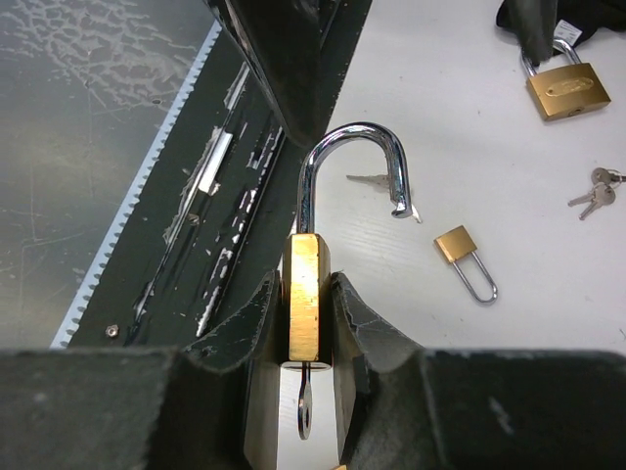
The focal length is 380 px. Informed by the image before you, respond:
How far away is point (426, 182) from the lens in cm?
37.6

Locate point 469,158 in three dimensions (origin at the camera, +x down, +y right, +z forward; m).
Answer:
(-0.078, 0.158, 0.382)

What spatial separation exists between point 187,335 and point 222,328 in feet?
0.89

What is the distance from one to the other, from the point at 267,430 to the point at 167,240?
0.33m

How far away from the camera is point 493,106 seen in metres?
0.40

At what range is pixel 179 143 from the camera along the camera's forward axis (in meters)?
0.40

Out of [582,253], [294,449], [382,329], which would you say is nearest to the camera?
[382,329]

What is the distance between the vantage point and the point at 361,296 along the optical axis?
34.6 cm

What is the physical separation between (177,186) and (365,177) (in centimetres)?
18.9

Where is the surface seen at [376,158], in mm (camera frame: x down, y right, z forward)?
(-79, 64, 388)

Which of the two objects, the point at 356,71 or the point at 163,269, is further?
the point at 356,71

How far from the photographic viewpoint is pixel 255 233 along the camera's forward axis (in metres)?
0.37

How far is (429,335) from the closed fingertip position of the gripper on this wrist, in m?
0.22

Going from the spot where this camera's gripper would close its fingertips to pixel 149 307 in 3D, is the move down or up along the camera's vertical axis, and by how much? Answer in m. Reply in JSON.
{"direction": "down", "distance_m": 0.049}

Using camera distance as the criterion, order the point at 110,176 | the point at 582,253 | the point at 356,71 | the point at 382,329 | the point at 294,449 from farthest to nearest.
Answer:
the point at 356,71, the point at 110,176, the point at 582,253, the point at 294,449, the point at 382,329

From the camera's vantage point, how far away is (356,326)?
92 mm

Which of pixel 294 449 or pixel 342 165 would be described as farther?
pixel 342 165

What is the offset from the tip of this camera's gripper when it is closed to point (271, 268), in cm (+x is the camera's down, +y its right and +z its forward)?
(1.4, -3.7, 21.3)

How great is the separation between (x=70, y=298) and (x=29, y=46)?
318 millimetres

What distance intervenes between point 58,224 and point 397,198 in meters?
0.38

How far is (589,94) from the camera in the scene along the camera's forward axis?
0.38m

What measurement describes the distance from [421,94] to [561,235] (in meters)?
0.20

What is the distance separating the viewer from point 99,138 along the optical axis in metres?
0.41

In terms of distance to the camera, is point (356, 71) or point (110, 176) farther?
point (356, 71)

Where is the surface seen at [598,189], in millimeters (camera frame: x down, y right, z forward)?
(-45, 274, 362)

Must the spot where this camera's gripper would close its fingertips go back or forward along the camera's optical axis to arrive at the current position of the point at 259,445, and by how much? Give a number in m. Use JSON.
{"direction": "back", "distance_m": 0.078}

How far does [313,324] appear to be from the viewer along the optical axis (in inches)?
4.33
